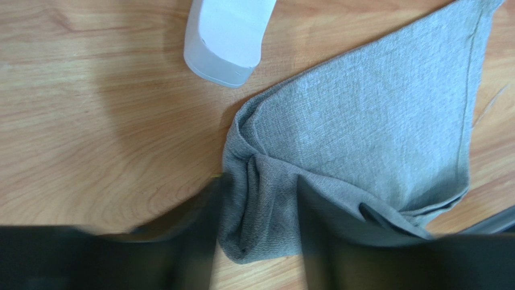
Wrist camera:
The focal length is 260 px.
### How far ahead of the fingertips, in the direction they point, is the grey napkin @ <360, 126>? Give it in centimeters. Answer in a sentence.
The grey napkin @ <360, 126> is 4.8 cm ahead.

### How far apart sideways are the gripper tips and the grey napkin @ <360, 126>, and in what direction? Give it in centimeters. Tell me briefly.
Just about 6.9 cm to the right.

